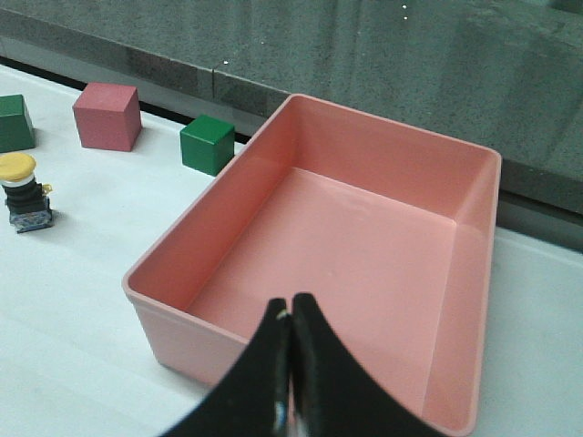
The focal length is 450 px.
Query: Is the gap between the camera and the spot at (350, 242) smaller than 0.67 metres?
Result: yes
Query: Is the gap between the camera and the spot at (201, 338) smaller than 0.2 metres?
Result: no
Query: Is the gap between the camera and the spot at (330, 103) smaller than 0.8 metres?
Result: yes
Query: Is the gap between the camera and the spot at (146, 29) smaller than 0.3 metres?
Result: no
Query: Is the gap between the camera and the spot at (107, 55) smaller than 0.85 metres?
Result: yes
Query: Is the gap between the camera and the spot at (38, 82) smaller than 0.3 metres?
Result: no
